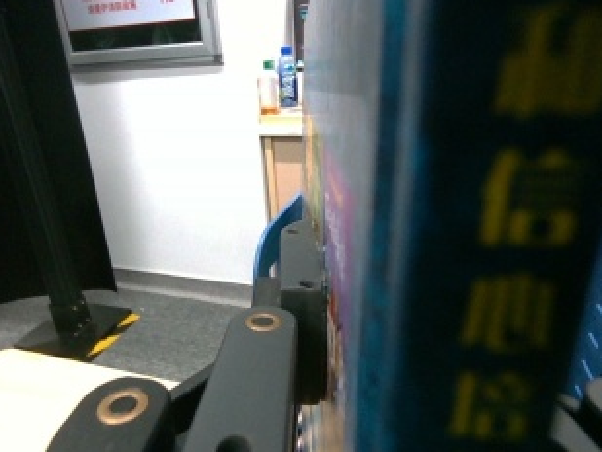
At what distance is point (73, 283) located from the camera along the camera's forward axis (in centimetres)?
152.1

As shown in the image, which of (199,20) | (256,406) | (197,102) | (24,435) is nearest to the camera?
(256,406)

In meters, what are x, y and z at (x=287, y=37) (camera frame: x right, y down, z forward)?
(-0.047, -0.649, 1.460)

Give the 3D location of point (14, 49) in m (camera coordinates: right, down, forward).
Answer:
(-0.853, -0.526, 1.239)

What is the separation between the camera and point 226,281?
171.2 cm

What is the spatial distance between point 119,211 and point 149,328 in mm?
506

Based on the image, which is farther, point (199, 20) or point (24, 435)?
point (199, 20)

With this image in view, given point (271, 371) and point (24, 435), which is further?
point (24, 435)

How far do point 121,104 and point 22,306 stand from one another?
93.9 cm

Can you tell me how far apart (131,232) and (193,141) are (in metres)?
0.54

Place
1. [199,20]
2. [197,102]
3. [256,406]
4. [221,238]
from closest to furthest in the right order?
[256,406]
[199,20]
[197,102]
[221,238]

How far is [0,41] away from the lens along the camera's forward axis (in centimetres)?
119.2

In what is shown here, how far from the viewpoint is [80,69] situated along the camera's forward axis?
1.52 meters

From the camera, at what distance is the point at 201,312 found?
1.65 metres

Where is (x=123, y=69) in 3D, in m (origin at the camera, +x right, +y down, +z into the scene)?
(-0.622, -0.551, 1.472)

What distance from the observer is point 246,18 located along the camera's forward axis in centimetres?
129.6

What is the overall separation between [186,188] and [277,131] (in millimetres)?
439

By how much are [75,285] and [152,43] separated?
90.2cm

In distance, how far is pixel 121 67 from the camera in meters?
1.47

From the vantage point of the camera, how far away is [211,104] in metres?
1.43

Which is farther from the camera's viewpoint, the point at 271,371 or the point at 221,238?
the point at 221,238

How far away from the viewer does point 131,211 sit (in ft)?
5.64

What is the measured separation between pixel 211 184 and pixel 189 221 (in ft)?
0.65
